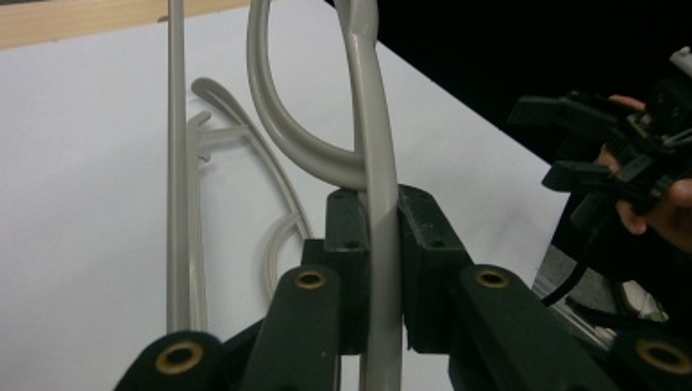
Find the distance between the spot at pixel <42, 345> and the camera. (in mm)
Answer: 211mm
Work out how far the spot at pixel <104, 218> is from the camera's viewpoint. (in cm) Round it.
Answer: 27cm
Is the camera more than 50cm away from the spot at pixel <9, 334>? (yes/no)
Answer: No
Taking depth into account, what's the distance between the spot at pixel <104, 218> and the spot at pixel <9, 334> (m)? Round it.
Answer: 0.08m
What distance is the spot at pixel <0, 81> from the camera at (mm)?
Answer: 288mm
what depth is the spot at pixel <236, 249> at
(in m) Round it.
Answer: 0.30m
